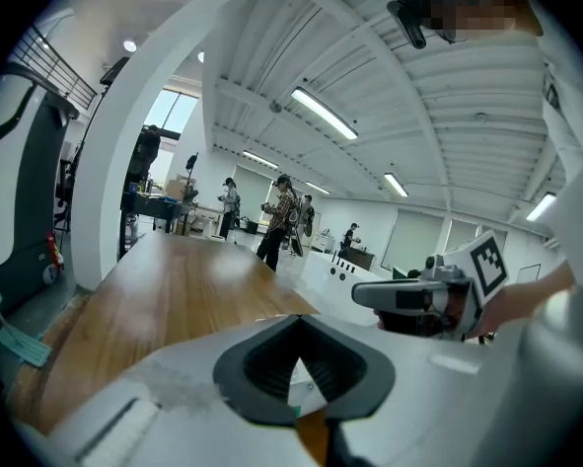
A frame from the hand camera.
Is point column 191, row 291 more distant from the camera than 0.8 metres?
A. Yes B. No
B.
How much is the distance from point column 172, row 140 to point column 310, row 280?
A. 6.55 metres B. 11.72 metres
A.
Need the closer of point column 258, row 125 and point column 317, row 297 to the camera.
A. point column 258, row 125 B. point column 317, row 297
B.
